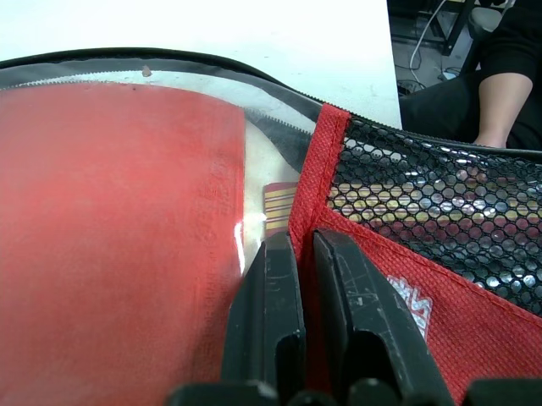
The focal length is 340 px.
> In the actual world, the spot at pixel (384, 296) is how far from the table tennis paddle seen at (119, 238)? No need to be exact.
roughly 3 inches
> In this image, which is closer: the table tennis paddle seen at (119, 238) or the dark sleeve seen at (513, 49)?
the table tennis paddle
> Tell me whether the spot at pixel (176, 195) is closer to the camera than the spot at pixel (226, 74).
yep
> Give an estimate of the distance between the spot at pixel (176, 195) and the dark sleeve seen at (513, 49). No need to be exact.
roughly 29 inches
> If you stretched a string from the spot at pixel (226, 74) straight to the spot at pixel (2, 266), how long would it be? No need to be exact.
roughly 4 inches
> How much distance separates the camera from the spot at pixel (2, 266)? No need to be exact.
roughly 3 inches
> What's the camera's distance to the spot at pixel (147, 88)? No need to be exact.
roughly 5 inches
